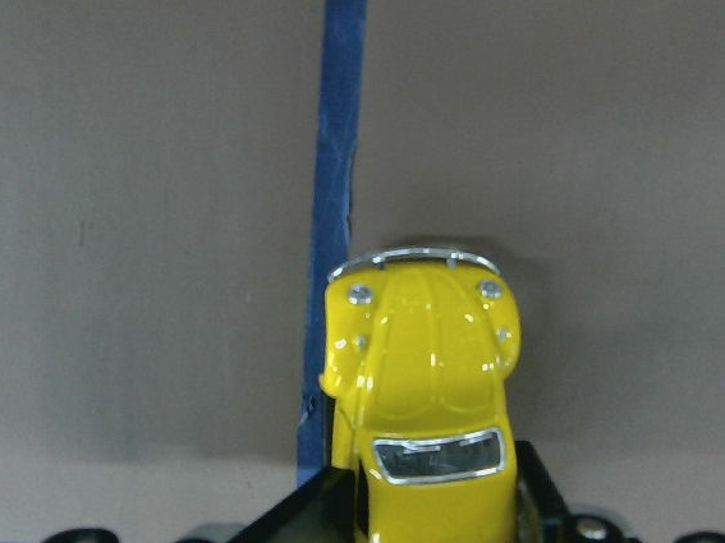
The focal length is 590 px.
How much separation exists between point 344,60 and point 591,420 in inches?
4.74

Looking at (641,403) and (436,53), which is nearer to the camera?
(436,53)

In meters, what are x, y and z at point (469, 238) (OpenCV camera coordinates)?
(0.028, -0.009, 0.156)

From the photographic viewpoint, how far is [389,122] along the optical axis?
149 mm

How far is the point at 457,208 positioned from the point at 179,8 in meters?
0.08

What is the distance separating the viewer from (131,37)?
14.2 cm

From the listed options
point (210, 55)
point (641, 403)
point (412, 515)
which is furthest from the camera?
point (641, 403)

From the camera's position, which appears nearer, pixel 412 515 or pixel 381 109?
pixel 412 515

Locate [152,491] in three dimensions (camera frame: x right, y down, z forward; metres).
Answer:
(-0.058, 0.061, 0.166)

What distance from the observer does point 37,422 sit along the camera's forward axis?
0.16 meters

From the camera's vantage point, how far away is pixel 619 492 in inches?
6.85

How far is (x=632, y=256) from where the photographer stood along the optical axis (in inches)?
6.28

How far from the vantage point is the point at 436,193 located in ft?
0.50

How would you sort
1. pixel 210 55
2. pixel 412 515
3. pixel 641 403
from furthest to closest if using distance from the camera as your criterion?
pixel 641 403, pixel 210 55, pixel 412 515

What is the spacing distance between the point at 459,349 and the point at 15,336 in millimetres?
114

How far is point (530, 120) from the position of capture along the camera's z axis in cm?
15.1

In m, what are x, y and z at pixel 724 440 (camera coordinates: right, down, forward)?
(0.107, 0.050, 0.172)

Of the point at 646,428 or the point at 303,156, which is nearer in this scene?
the point at 303,156

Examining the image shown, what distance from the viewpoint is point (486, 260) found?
6.16 inches

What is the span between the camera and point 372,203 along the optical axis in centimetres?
15.3

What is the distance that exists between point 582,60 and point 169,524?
168mm

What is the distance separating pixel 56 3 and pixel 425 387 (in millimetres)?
124

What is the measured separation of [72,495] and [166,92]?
0.367 ft
